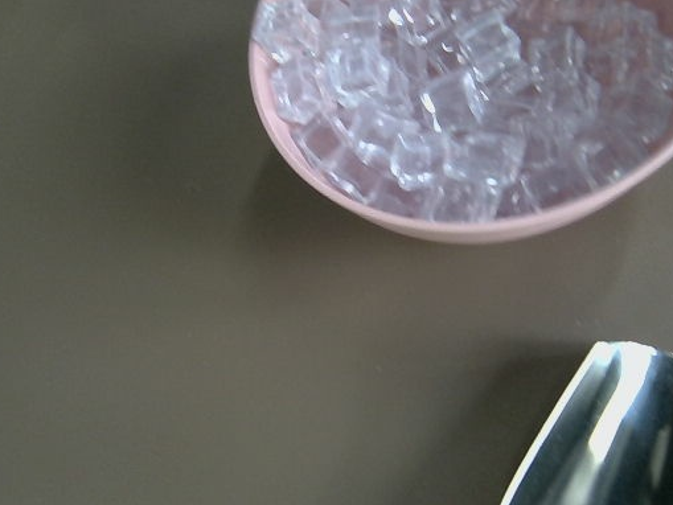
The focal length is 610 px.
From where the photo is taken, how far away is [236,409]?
0.338 m

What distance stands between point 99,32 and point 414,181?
310mm

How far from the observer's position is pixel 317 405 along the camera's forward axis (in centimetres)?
32.6

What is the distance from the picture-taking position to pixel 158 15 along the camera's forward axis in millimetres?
452

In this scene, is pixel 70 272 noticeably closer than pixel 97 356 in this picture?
No

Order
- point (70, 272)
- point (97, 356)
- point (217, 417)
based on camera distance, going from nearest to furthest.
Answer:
1. point (217, 417)
2. point (97, 356)
3. point (70, 272)

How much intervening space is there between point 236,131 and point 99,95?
0.119 meters

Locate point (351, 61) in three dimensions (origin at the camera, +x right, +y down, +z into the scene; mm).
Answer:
(7, -94, 304)

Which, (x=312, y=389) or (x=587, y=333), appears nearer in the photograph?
(x=587, y=333)

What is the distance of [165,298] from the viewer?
1.223 feet

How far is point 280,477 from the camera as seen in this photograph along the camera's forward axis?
31.9 centimetres

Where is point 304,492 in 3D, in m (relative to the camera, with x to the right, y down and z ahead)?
(-0.016, 0.124, 0.313)

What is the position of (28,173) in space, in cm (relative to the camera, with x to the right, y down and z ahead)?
(-22.2, -5.7, 43.7)

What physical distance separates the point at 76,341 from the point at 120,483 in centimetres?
9.4

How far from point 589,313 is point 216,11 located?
12.58 inches

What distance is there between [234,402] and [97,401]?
0.297ft

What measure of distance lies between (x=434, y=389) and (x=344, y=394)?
4.8 cm

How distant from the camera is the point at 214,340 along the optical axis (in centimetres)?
35.5

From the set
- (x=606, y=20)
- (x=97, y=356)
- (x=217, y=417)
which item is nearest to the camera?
(x=606, y=20)

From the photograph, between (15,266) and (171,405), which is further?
(15,266)

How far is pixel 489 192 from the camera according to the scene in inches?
11.05

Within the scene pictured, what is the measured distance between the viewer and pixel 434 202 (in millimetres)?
282

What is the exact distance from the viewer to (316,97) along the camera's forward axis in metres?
0.292
